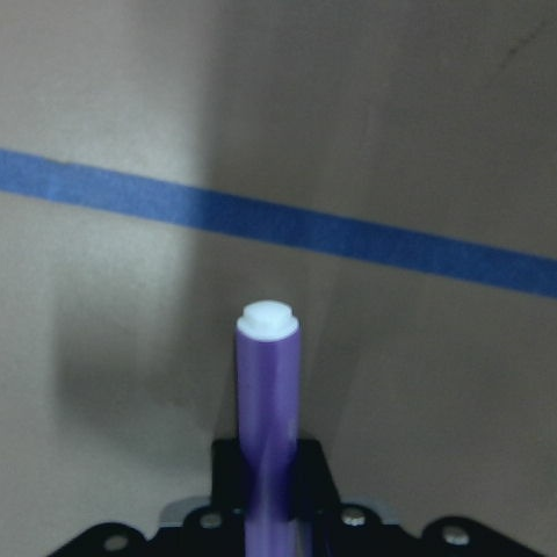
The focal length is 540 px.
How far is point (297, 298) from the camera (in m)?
0.146
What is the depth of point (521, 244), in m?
0.143
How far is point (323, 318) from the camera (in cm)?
14.7
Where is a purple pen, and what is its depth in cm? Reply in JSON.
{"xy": [269, 341], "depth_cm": 13.6}
